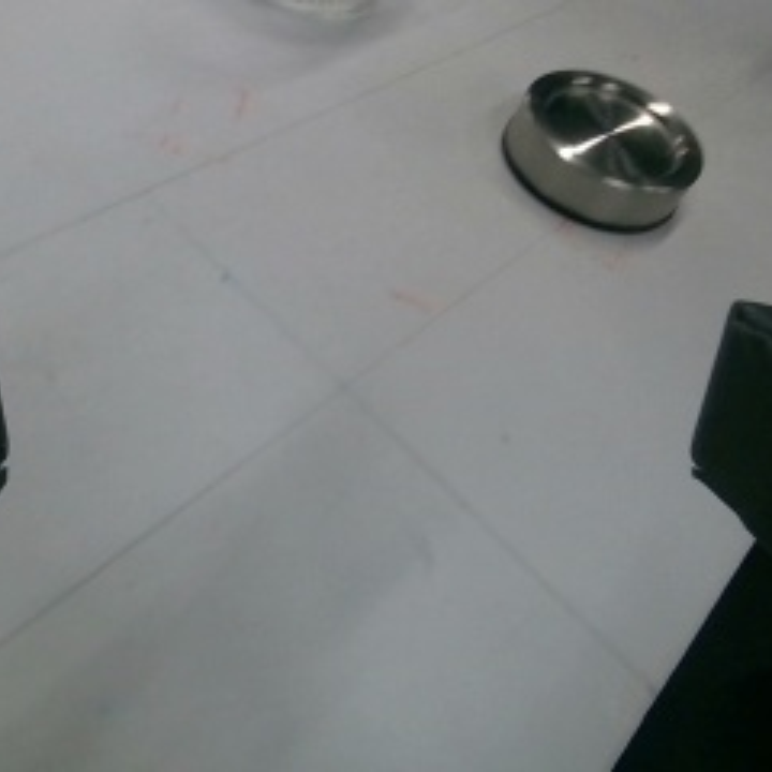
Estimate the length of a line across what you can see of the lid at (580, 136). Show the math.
Physical size ≈ 6.6 cm
Edge pixels: (523, 102), (680, 196)
Size in pixels = √((680 − 523)² + (196 − 102)²) = 183 px
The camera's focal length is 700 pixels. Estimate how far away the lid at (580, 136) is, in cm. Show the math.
Depth = focal length × physical size / size in pixels = 700 × 6.6 / 183 = 25.2 cm
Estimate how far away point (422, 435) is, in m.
0.19
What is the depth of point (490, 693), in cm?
15.7
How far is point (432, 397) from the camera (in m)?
0.20
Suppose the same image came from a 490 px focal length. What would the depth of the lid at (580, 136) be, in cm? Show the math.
Depth = focal length × physical size / size in pixels = 490 × 6.6 / 183 = 17.7 cm
